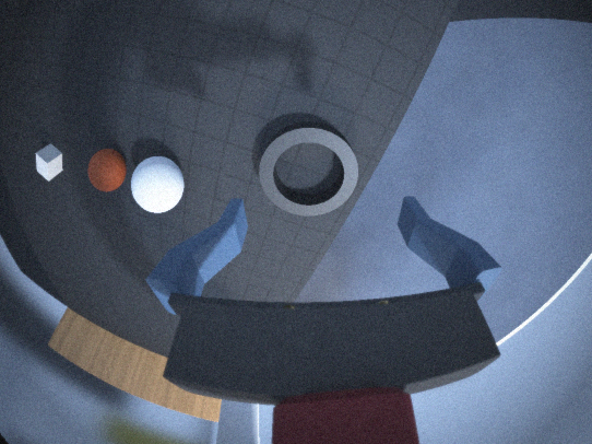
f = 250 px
wrist-cam TCP alignment to point column 402, row 63 = Right 3.5 inches / up 3.3 inches
the block offset left or right of the fingertips = Left 16.5 inches
vertical gripper jog to the block in wrist frame = Up 0.2 inches
sideways offset of point column 277, row 212 from fingertips = Left 1.9 inches
fingertip distance (the ball at column 107, row 170) = 10.6 inches
the ball at column 157, row 184 left/right of gripper = Left
